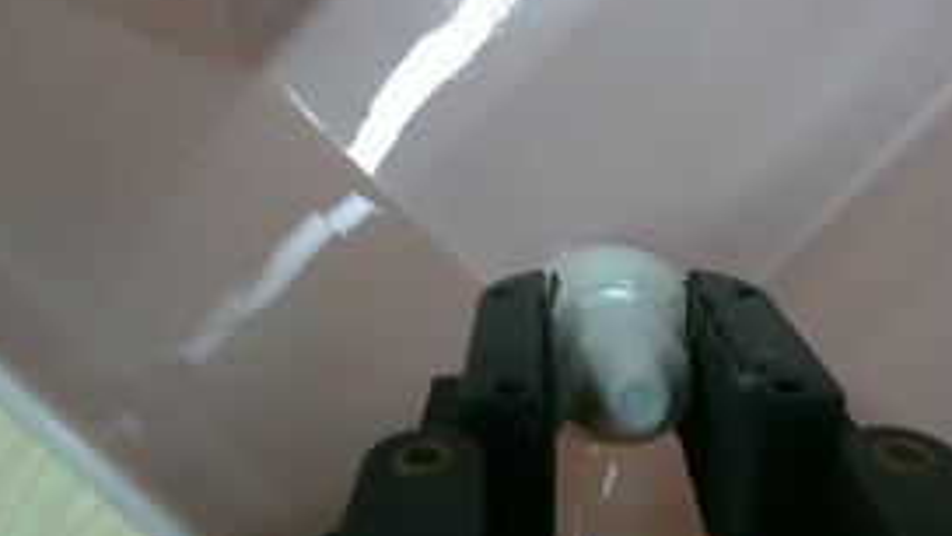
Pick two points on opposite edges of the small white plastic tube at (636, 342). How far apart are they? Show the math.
Physical span ≈ 1.6 cm
Edge pixels: (559, 348), (681, 340)
Span in pixels = sqrt((681 - 559)^2 + (348 - 340)^2) = 122 px
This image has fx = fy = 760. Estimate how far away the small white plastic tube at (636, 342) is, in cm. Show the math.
Distance = focal length * physical span / span in pixels = 760 * 1.6 / 122 = 10.0 cm
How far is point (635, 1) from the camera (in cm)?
17.5
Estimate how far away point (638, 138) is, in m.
0.180
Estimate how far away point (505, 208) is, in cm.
18.5
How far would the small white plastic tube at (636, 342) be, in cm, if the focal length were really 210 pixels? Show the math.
Distance = focal length * physical span / span in pixels = 210 * 1.6 / 122 = 2.8 cm
